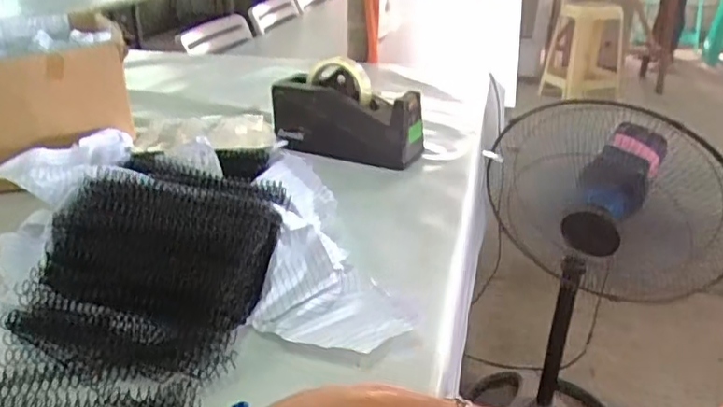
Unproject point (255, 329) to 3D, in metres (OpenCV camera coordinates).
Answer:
(-0.084, 0.100, 0.472)

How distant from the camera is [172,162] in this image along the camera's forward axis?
1.915 ft

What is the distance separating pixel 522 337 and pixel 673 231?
2.542 feet

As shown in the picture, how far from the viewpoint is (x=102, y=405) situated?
0.391m

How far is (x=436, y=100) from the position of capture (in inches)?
38.26

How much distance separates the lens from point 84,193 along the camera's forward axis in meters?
0.494

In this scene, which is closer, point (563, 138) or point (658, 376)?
point (563, 138)

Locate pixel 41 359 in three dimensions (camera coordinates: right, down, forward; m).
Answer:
(-0.227, 0.111, 0.423)

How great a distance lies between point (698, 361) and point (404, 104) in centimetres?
119.2

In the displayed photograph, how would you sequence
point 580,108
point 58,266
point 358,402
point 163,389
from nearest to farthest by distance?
1. point 358,402
2. point 163,389
3. point 58,266
4. point 580,108

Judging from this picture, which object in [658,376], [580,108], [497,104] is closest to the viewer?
[580,108]

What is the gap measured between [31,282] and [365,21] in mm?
941

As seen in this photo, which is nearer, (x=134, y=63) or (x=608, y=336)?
(x=134, y=63)

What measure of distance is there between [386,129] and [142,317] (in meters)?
0.398

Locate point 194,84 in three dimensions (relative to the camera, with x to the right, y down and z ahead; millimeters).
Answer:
(-368, -263, 1316)

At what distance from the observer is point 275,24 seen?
2066 mm

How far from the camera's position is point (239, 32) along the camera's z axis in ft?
6.578

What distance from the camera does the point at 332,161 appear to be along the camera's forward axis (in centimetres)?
77.1

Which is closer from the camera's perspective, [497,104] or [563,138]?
[563,138]

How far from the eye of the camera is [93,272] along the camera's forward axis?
459 millimetres

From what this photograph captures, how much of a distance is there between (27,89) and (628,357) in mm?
1432

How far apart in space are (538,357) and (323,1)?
1595mm

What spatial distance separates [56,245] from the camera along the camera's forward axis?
473mm
